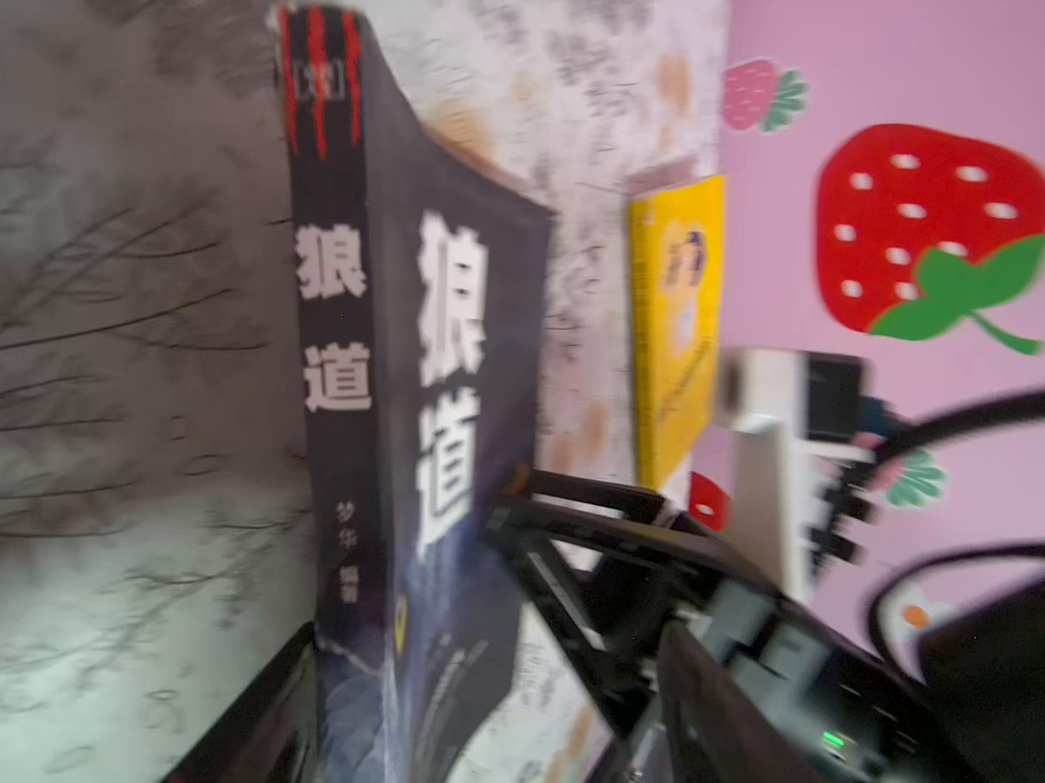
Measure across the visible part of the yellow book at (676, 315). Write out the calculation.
Physical size ≈ 19.5 cm
Edges: (676, 188), (676, 466)
Size in pixels = 466 − 188 = 278 px
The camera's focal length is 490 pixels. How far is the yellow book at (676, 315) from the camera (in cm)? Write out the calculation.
Depth = focal length × physical size / size in pixels = 490 × 19.5 / 278 = 34.4 cm
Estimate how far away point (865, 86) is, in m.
0.43
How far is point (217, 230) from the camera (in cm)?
11.3
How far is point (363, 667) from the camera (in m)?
0.09
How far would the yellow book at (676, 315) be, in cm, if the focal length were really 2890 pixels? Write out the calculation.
Depth = focal length × physical size / size in pixels = 2890 × 19.5 / 278 = 202.7 cm
